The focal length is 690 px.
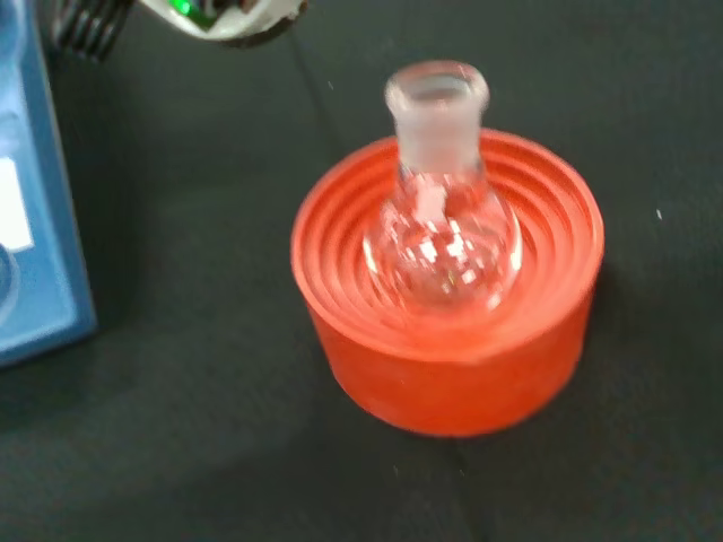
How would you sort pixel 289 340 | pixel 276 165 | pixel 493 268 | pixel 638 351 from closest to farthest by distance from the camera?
pixel 493 268 < pixel 638 351 < pixel 289 340 < pixel 276 165

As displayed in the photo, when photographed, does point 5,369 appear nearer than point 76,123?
Yes

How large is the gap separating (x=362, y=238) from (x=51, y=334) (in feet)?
0.380

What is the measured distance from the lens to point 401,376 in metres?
0.197

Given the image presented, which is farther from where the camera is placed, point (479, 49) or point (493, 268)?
point (479, 49)

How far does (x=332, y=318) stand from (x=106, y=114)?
0.227m

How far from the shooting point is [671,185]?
27.5cm

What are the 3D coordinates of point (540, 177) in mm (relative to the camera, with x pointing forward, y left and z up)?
(225, -57, 31)

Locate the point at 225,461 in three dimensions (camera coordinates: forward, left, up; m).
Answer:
(0.229, 0.046, -0.063)

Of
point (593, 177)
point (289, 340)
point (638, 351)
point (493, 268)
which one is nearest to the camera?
point (493, 268)

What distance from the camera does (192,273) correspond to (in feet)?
0.929

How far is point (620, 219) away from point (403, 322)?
0.362 feet

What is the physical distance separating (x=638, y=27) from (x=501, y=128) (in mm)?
97

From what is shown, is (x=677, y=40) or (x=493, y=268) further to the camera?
(x=677, y=40)

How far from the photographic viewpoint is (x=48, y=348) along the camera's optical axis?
0.253m

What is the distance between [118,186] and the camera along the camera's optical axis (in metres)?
0.324

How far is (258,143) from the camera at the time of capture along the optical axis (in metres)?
0.329

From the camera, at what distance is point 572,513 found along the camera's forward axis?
202mm

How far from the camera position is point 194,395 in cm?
24.6

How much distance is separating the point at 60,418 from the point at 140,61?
22.0cm

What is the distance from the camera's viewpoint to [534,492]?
0.207 m

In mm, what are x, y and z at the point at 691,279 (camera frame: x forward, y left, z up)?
(247, -116, -3)

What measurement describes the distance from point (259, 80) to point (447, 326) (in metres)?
0.208
